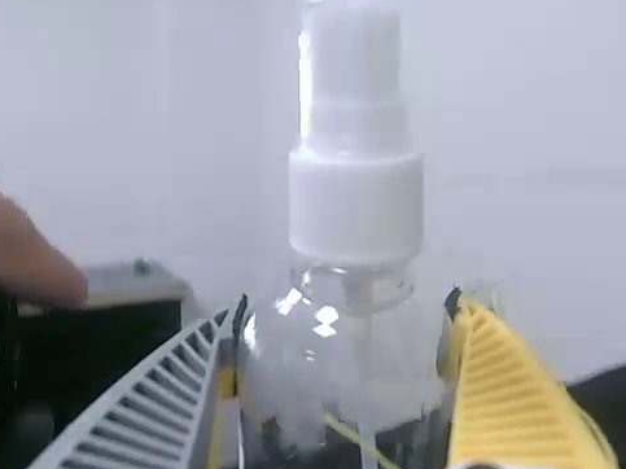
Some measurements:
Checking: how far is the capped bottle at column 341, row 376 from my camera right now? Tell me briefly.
11 centimeters or so.
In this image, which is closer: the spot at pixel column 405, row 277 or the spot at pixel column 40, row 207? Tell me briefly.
The spot at pixel column 405, row 277 is closer to the camera.
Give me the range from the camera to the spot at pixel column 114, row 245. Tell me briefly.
About 188 centimeters from the camera.
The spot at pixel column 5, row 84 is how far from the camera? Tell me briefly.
Depth: 173 centimeters.
